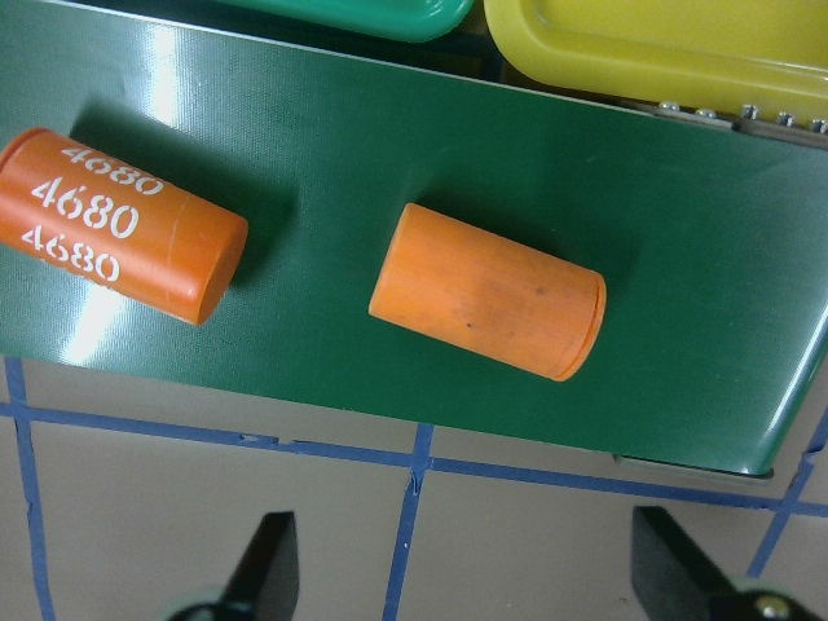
Would turning the camera left swing it away from or toward the yellow tray at (717, 54)? away from
Suppose the yellow tray at (717, 54) moved straight down the image without any sideways drift. Would it end up in the left half of the frame? no
